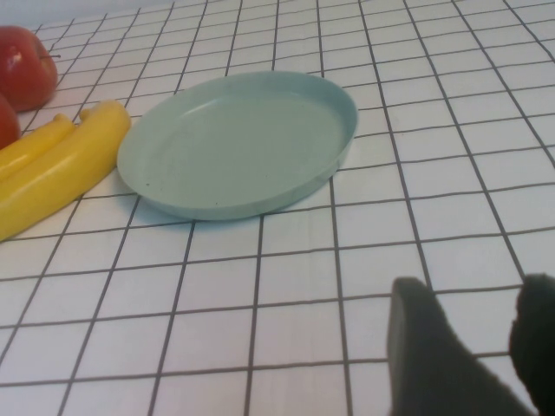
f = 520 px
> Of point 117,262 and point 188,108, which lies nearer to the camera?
point 117,262
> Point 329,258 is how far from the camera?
0.325m
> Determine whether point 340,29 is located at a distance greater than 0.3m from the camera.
yes
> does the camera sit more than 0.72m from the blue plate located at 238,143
no
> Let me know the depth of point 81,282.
0.348m
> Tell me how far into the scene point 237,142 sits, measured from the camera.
0.441m
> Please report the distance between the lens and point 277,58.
0.566m
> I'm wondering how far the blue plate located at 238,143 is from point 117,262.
0.145m
